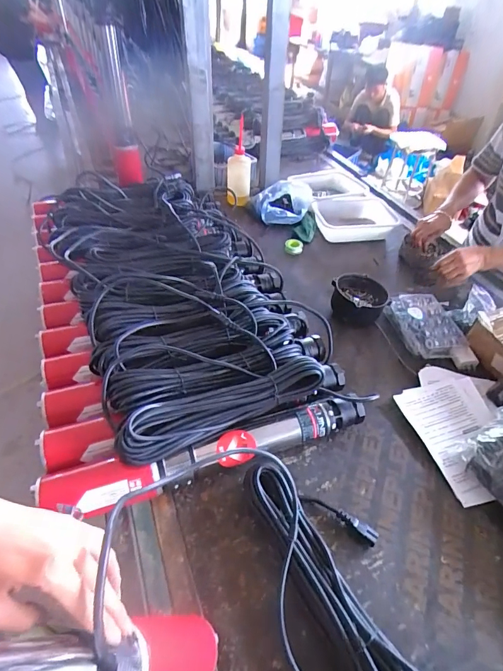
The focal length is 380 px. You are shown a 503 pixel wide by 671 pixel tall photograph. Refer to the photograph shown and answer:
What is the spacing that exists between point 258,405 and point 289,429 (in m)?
0.077

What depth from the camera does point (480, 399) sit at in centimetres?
74.2

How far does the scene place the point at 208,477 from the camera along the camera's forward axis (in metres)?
0.628

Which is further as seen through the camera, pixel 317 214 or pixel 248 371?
pixel 317 214

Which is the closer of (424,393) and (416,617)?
(416,617)

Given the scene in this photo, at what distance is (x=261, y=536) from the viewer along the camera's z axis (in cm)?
57.2

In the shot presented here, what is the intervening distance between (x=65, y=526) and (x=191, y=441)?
25.2 centimetres

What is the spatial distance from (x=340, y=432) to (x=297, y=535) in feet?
0.715

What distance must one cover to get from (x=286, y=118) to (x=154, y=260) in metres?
1.149

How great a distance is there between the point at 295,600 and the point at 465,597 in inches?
9.60

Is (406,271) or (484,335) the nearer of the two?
(484,335)

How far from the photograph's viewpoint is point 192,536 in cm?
56.8

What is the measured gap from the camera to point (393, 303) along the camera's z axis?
0.922 m

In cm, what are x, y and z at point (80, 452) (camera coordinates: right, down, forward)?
(-26.4, 18.1, 58.3)

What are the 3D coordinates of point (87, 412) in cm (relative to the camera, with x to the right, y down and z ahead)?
(-27.4, 12.9, 62.9)

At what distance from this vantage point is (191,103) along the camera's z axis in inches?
48.73

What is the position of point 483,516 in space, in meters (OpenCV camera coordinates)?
(0.373, 0.291, 0.608)

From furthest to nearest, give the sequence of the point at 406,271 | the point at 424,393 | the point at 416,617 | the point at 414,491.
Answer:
the point at 406,271
the point at 424,393
the point at 414,491
the point at 416,617

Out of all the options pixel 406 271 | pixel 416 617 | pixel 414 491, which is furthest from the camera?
pixel 406 271

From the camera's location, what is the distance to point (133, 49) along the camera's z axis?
1576mm

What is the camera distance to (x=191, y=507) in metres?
0.600

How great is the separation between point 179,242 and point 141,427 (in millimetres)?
512

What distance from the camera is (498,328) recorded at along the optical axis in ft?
2.811
